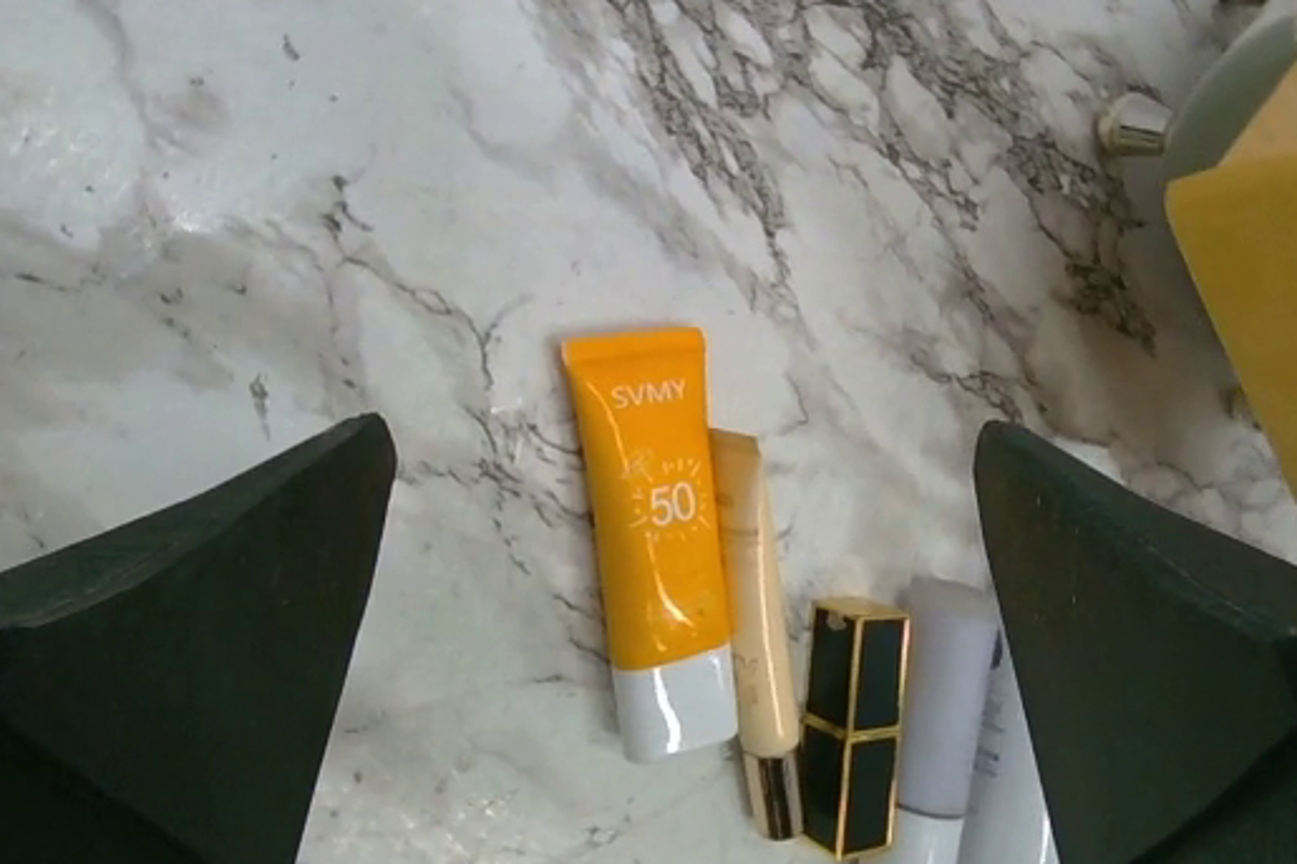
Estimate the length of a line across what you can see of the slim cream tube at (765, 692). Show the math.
Real span ≈ 12.5 cm
Edge pixels: (740, 434), (779, 837)
Span in pixels = √((779 − 740)² + (837 − 434)²) = 405 px
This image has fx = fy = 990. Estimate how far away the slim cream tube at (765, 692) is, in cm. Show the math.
Depth = focal length × real span / span in pixels = 990 × 12.5 / 405 = 30.6 cm
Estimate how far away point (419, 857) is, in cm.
25.0
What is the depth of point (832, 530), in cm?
32.6
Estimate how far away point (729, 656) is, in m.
0.28
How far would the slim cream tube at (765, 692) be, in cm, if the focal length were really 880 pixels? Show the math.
Depth = focal length × real span / span in pixels = 880 × 12.5 / 405 = 27.2 cm
